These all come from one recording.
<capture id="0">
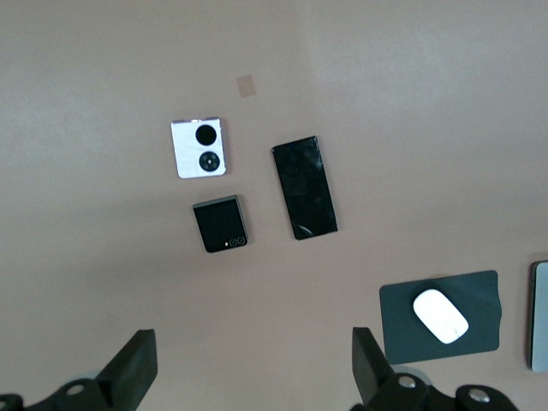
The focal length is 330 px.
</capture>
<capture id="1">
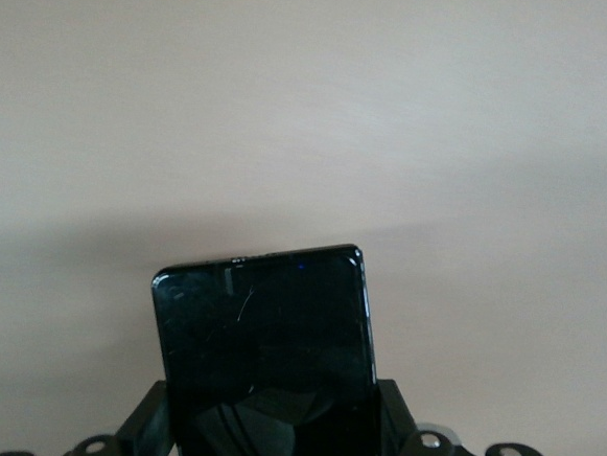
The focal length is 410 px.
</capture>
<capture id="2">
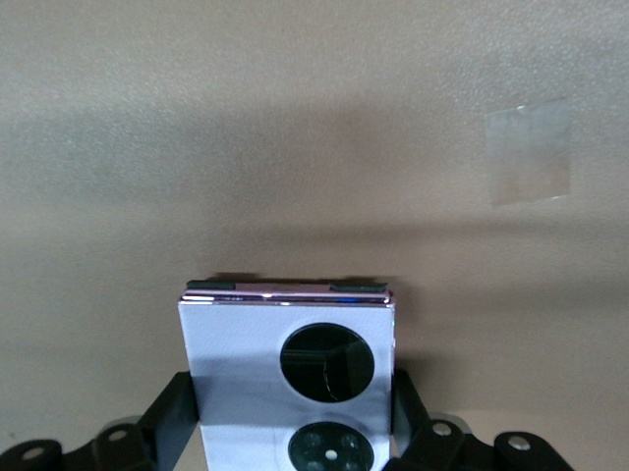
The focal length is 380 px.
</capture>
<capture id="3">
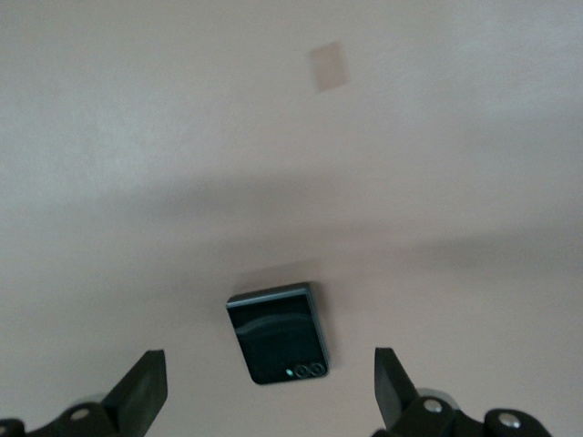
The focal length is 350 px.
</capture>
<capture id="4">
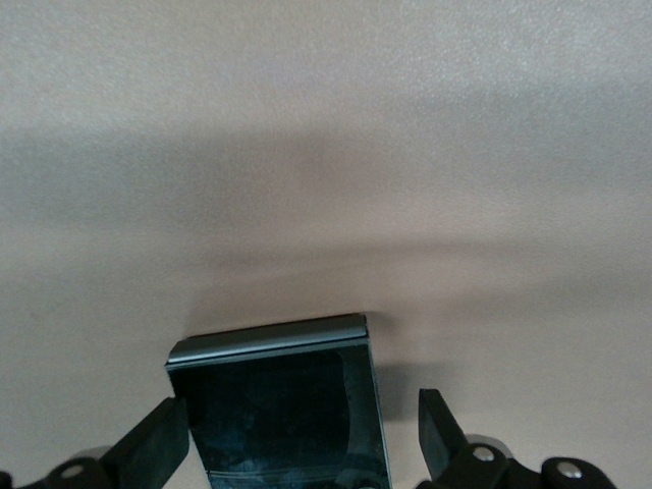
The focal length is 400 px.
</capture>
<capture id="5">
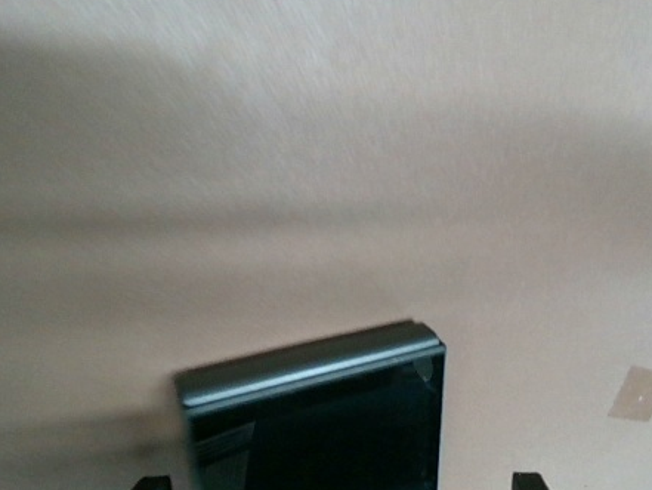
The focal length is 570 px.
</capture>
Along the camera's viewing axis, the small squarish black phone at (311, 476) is 16.2 centimetres out.
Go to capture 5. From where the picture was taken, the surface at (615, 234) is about 19.3 centimetres away.
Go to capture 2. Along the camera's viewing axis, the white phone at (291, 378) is 13.5 centimetres out.
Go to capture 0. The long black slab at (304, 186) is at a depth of 52.7 centimetres.
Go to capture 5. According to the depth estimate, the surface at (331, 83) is 14.3 centimetres from the camera.
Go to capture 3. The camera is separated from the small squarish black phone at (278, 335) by 29.6 centimetres.
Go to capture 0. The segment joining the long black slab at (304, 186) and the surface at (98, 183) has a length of 32.9 centimetres.
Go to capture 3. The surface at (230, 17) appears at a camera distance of 25.0 centimetres.
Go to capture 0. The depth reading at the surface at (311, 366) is 60.5 centimetres.
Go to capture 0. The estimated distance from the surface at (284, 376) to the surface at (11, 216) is 54.2 centimetres.
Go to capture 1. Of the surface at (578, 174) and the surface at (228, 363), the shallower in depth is the surface at (228, 363).
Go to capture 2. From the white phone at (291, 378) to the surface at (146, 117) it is 10.1 centimetres.
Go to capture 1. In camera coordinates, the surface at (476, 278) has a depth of 25.4 centimetres.
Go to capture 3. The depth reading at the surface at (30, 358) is 35.7 centimetres.
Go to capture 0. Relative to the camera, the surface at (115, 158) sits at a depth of 51.9 centimetres.
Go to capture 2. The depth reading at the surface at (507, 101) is 11.1 centimetres.
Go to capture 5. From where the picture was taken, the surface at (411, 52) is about 14.7 centimetres away.
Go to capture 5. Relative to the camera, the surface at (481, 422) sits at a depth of 19.6 centimetres.
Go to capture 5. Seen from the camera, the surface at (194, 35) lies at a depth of 12.9 centimetres.
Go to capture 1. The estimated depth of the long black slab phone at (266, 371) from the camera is 13.6 centimetres.
